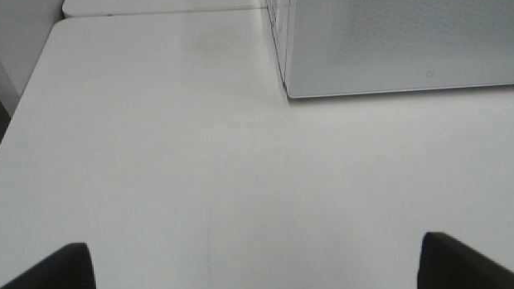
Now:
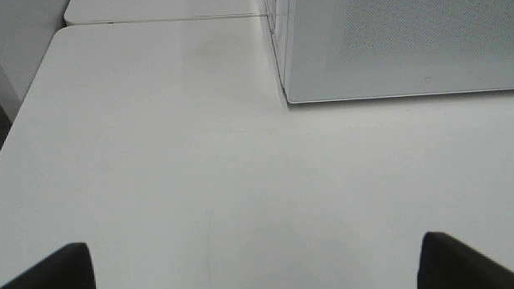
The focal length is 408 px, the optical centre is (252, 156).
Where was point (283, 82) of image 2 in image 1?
[283, 76]
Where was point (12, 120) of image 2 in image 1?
[10, 115]
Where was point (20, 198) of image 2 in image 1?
[19, 193]
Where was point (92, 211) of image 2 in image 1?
[91, 206]
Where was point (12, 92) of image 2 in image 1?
[10, 86]
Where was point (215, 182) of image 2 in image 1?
[215, 177]
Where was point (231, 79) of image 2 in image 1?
[231, 72]
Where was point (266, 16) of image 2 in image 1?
[267, 8]
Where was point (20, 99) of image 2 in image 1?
[19, 93]
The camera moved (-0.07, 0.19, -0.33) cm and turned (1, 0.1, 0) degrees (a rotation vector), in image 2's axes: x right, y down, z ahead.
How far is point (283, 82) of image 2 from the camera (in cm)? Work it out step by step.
Match in image 1: (283, 76)
Lens distortion: small
Corrected for the turn = (283, 76) rotated by (-1, -0.1, 0) degrees = (282, 83)
Disparity in x = 282 - 283 = -1 px, too small to triangulate
Depth by eye: about 54.0 cm
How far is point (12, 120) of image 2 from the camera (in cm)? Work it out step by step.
Match in image 1: (10, 115)
Lens distortion: small
Corrected for the turn = (10, 115) rotated by (-1, -0.1, 0) degrees = (9, 122)
Disparity in x = 9 - 12 = -3 px, too small to triangulate
Depth by eye: about 57.3 cm
